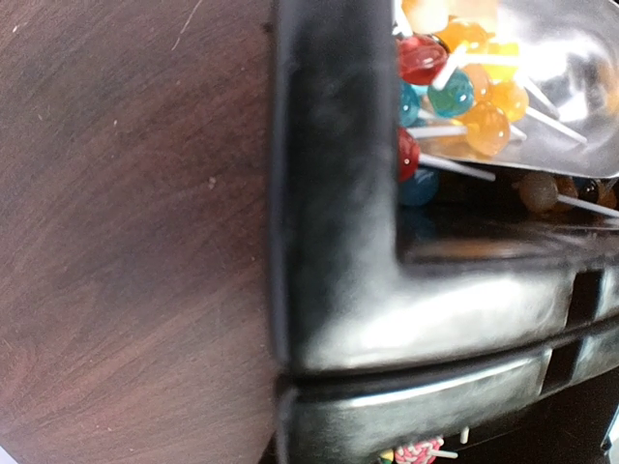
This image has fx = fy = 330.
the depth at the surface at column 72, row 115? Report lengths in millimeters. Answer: around 106 mm
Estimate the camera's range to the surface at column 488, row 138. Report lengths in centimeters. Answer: around 8.1 cm
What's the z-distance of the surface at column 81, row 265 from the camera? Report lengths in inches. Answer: around 4.9 in
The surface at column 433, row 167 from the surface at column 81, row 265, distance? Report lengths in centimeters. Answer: around 15.1 cm
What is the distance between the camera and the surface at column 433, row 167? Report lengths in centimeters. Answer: around 8.6 cm
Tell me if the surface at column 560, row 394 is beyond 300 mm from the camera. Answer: no
